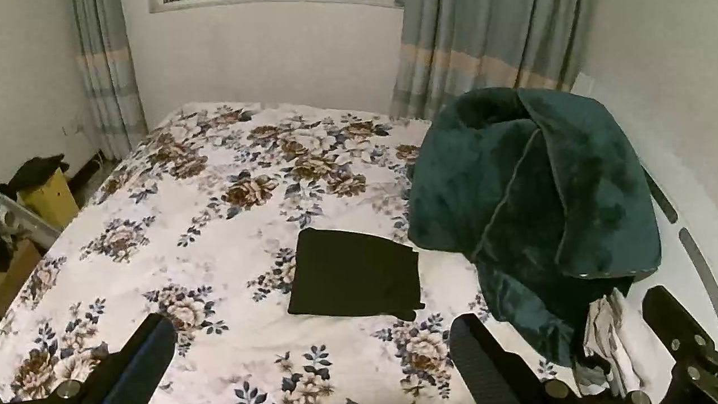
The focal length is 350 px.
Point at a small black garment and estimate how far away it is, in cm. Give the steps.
Pixel: (346, 273)
Endpoints: (295, 270), (418, 276)
Apparent size = √((418 - 295)² + (276 - 270)²) = 123 px
Actual size ≈ 31.5 cm
Distance = focal length · actual size / apparent size = 350 · 31.5 / 123 = 89.6 cm
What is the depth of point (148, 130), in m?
2.00
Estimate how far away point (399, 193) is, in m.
1.06
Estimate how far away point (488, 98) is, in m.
0.99
